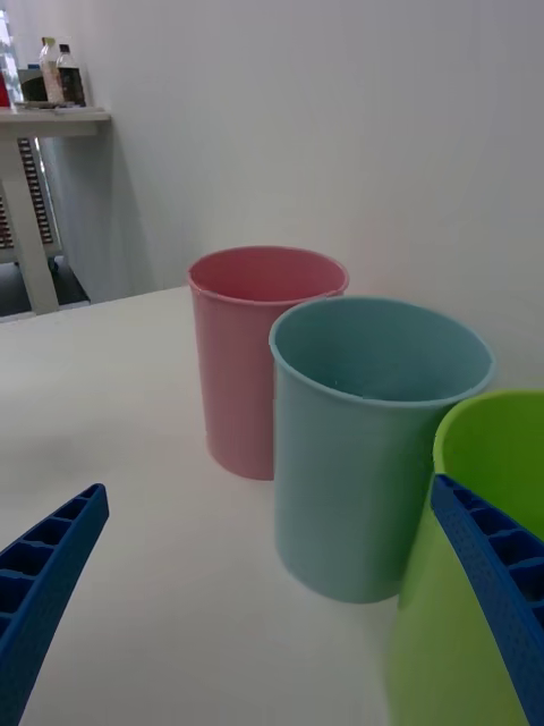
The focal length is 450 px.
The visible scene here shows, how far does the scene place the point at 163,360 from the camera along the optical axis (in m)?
0.73

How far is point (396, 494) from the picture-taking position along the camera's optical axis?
310 millimetres

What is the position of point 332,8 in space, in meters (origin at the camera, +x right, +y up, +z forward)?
(0.075, 0.409, 0.502)

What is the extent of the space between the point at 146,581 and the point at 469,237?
44.8 centimetres

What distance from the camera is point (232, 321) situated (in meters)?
0.40

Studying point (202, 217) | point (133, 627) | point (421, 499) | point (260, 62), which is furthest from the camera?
point (202, 217)

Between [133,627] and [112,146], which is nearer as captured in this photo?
[133,627]

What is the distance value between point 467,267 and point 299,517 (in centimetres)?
29.7

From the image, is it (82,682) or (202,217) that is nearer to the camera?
(82,682)

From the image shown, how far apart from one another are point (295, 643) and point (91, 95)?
165.2 centimetres

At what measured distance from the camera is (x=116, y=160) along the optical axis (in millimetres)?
1395

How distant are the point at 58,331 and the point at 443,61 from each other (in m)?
0.70

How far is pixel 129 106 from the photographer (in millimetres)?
1159

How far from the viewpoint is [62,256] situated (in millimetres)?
3296

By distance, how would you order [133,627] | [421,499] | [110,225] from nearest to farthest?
[421,499] → [133,627] → [110,225]

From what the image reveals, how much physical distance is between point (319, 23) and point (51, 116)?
1.04 metres

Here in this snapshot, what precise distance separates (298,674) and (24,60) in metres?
2.95

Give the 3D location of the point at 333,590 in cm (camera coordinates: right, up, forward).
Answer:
(5.8, -19.4, 38.4)

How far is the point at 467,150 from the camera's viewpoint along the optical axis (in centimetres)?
41.5

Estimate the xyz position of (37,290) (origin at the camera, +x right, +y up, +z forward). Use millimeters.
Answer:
(-801, 263, 1546)

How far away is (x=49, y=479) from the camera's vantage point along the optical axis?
50.3 centimetres

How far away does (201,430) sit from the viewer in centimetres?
58.0

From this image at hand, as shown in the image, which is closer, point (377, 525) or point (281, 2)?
point (377, 525)
